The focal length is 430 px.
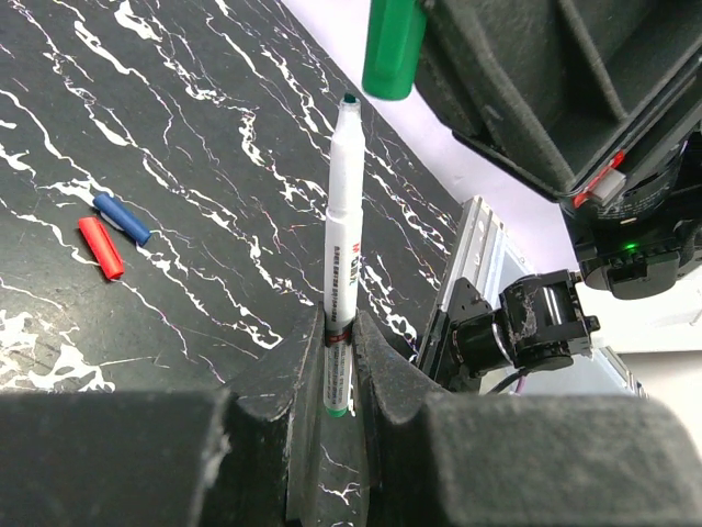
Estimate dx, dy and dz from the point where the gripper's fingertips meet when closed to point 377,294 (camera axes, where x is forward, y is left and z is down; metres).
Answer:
(0.298, -0.038, 0.011)

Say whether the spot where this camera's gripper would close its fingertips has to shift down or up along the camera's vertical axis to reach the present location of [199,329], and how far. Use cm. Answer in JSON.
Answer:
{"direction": "down", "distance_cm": 2.6}

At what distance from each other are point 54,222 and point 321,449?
0.807 ft

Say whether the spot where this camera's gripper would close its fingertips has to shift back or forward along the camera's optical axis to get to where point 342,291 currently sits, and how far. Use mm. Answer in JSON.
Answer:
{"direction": "back", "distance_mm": 19}

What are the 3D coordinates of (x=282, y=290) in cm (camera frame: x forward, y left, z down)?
(36.9, 5.2, 2.1)

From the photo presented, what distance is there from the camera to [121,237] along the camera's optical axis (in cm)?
29.6

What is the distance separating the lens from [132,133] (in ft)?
1.09

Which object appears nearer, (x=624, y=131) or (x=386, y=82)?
(x=386, y=82)

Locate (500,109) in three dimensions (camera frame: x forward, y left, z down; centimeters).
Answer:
(10.1, -3.7, -3.7)

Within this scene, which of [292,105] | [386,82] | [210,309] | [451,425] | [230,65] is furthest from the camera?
[292,105]

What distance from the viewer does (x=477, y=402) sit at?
1.34 inches

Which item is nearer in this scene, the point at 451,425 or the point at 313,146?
the point at 451,425

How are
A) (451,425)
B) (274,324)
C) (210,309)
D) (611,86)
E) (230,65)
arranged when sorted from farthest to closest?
(230,65) > (274,324) > (210,309) > (611,86) > (451,425)

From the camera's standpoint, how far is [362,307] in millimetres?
424

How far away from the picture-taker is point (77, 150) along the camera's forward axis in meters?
0.30

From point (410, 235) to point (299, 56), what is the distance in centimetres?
25.9

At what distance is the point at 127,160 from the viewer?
1.054ft

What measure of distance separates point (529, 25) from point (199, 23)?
1.426 ft

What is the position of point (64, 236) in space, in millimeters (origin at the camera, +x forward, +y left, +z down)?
(271, 178, -19)

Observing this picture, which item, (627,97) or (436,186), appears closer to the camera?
(627,97)

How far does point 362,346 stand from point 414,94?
1.878ft

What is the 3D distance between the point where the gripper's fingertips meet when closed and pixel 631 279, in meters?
0.18

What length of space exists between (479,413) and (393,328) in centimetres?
41.3

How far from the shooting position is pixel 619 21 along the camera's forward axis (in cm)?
11.1

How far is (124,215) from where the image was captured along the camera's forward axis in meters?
0.29

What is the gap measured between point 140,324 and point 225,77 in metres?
0.27

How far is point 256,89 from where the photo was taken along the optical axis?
0.45 meters
